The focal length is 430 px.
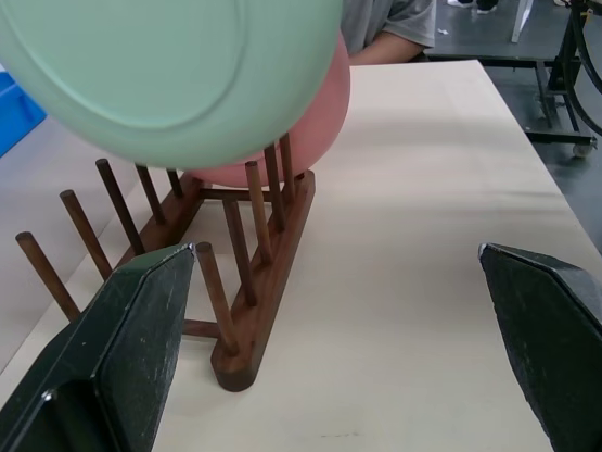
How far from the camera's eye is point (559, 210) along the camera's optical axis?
332mm

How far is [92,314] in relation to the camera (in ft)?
0.221

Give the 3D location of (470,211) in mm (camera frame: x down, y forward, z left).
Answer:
(-11, 340, -135)

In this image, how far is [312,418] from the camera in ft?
0.704

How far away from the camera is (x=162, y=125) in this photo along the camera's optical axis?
0.604ft

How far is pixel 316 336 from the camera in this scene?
0.255 metres

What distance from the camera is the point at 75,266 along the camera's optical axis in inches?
12.60

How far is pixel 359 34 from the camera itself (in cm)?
93.0

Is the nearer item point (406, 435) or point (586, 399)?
point (586, 399)

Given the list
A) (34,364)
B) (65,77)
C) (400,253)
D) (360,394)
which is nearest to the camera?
(34,364)

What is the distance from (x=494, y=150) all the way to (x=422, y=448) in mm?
305

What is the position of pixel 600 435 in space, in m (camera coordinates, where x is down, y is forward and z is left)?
(0.032, 0.063, -0.046)

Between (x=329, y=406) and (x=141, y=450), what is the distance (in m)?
0.165

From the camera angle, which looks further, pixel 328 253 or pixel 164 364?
pixel 328 253

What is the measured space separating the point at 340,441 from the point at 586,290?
0.166m

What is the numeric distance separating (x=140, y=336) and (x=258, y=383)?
0.177 m

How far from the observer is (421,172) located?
39.0 centimetres

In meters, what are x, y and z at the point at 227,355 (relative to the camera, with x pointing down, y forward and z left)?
(0.070, 0.229, 0.040)

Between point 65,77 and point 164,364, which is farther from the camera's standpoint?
point 65,77

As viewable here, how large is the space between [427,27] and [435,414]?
0.923 metres

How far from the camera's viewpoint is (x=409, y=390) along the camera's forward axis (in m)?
0.222

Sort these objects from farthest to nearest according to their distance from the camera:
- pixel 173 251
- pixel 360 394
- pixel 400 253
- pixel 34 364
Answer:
1. pixel 400 253
2. pixel 360 394
3. pixel 173 251
4. pixel 34 364

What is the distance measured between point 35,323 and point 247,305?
0.483ft
